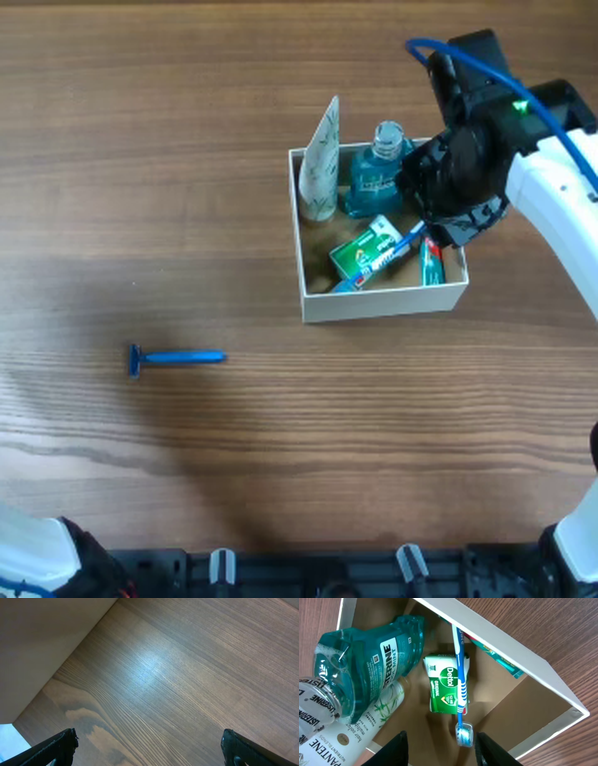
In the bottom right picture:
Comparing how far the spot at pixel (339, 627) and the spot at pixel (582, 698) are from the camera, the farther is the spot at pixel (582, 698).
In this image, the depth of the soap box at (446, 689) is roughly 20.9 centimeters.
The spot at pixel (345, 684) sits 10.0 centimeters from the camera.
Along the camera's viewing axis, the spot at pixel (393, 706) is 21.1 centimeters out.
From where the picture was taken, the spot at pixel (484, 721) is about 24.1 centimeters away.
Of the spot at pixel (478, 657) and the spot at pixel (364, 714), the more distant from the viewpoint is the spot at pixel (478, 657).
